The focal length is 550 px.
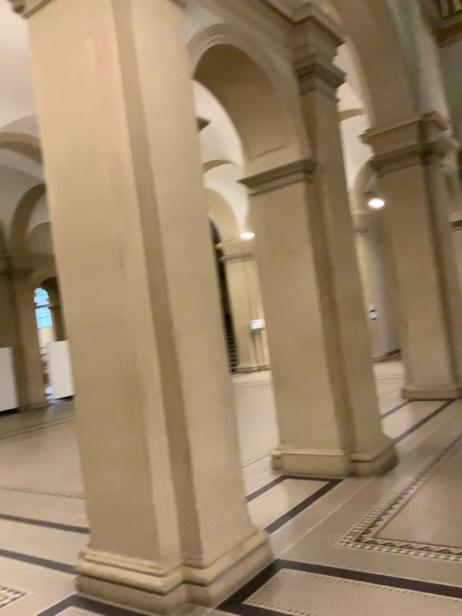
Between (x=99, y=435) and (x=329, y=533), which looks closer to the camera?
(x=99, y=435)

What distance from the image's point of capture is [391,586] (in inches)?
123

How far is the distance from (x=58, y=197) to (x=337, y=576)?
3033 mm

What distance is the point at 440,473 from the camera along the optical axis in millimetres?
4924

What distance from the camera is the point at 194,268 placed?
357 cm

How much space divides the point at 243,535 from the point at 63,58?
3354 mm

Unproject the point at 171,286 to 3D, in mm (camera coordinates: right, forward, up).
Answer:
(-382, 3481, 135)

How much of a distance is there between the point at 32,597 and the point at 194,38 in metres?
3.96

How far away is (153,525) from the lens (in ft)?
11.0

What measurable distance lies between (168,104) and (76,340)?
5.52ft

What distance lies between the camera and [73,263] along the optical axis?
3.60m

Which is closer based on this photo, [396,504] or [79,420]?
[79,420]

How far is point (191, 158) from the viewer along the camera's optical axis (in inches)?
146

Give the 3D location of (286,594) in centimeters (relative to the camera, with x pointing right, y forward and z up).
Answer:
(33, 319, -168)

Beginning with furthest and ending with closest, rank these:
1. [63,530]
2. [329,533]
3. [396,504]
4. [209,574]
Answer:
[63,530]
[396,504]
[329,533]
[209,574]

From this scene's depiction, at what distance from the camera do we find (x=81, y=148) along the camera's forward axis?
11.6 feet

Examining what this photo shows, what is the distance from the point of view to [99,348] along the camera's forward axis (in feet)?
11.5

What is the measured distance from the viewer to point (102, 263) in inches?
136

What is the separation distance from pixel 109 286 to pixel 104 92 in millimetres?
1215

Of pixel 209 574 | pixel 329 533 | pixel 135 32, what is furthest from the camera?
pixel 329 533

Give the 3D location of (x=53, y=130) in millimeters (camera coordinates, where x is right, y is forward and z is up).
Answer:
(-1201, 3701, 1199)

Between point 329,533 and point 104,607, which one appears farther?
point 329,533

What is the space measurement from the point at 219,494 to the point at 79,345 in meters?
1.34
